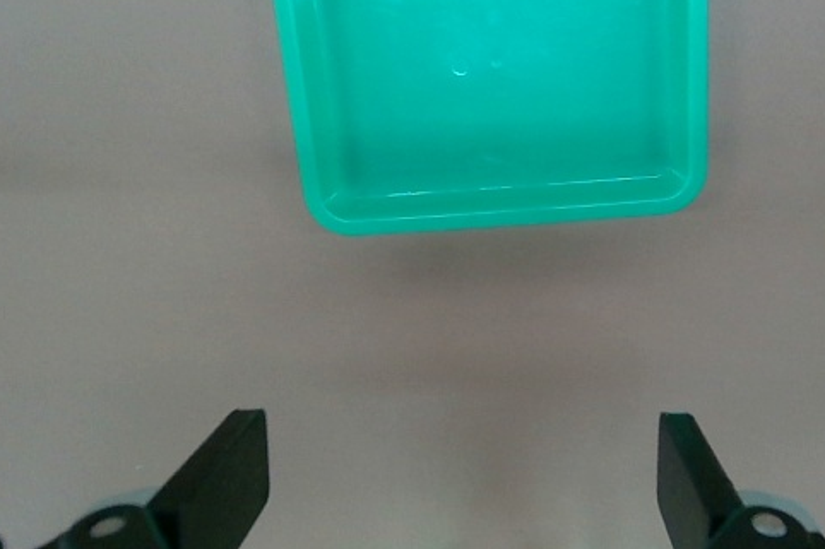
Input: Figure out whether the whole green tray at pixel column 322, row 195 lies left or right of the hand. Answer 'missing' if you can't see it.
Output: left
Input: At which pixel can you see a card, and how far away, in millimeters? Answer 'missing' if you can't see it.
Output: missing
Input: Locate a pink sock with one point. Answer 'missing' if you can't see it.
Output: missing
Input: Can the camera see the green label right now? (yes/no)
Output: no
